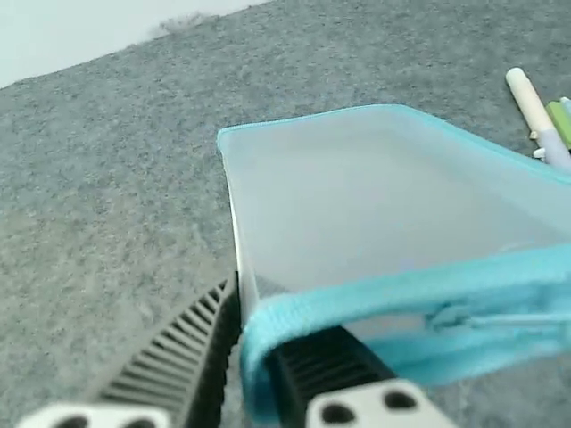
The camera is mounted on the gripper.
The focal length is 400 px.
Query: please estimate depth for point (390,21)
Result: 377mm or so.
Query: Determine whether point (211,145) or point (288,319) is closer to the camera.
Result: Point (288,319) is the nearer one.
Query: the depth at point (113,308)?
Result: Around 235mm.
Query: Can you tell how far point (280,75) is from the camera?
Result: Depth: 350mm.
